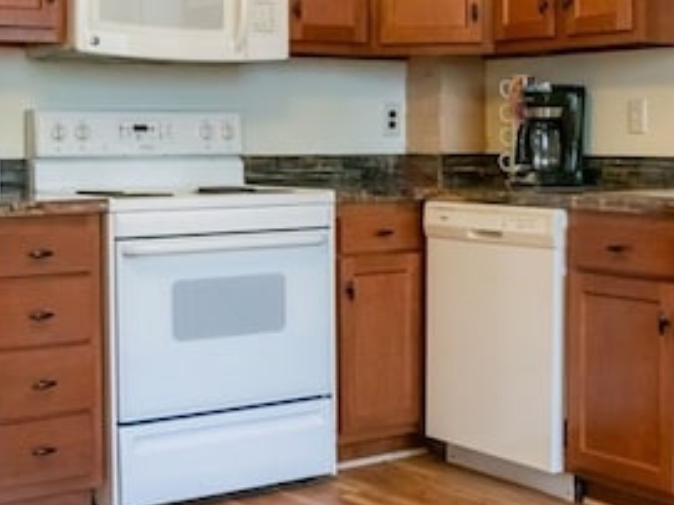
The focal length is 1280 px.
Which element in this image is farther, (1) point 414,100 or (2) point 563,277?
(1) point 414,100

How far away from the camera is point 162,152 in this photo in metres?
4.16

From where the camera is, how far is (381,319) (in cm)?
410

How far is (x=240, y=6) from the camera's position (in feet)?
13.0

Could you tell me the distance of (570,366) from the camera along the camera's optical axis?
11.9 feet

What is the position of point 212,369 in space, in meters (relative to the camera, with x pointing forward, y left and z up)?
(3.74, 0.36, -0.34)

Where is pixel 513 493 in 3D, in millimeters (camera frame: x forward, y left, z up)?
(3808, -522, -709)

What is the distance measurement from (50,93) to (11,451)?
1.15 meters

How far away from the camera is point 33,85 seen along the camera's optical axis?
3960mm

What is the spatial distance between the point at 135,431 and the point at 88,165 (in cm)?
90

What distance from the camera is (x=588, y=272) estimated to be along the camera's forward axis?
140 inches

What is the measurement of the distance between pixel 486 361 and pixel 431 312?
29cm

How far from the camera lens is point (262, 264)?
3.81m

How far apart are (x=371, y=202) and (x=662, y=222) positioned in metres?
1.04

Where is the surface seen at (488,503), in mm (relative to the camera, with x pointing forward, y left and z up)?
(3714, -437, -719)

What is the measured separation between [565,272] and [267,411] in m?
0.98

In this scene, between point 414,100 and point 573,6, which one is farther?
point 414,100

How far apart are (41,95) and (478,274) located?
4.80ft

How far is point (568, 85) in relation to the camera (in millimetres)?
4247

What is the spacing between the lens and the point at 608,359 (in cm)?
352
